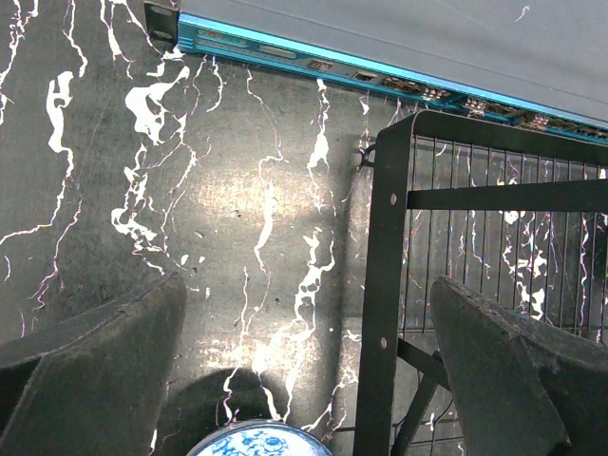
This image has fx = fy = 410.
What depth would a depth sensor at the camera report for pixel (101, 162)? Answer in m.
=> around 0.272 m
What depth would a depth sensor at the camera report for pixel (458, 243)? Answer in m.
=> around 0.351 m
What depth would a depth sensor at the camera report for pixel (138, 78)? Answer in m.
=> around 0.279 m
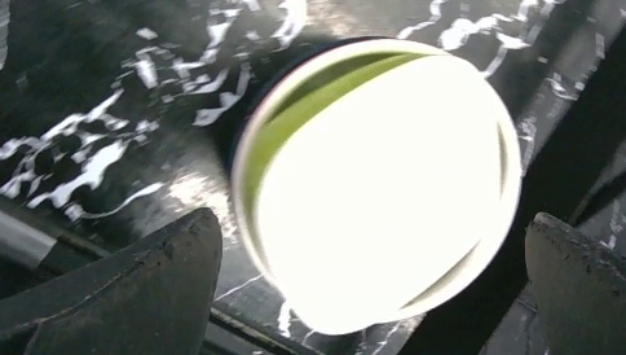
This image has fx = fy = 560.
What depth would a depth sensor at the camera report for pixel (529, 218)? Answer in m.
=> around 0.269 m
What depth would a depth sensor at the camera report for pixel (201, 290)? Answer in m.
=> around 0.138 m
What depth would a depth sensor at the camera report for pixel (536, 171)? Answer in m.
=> around 0.281 m
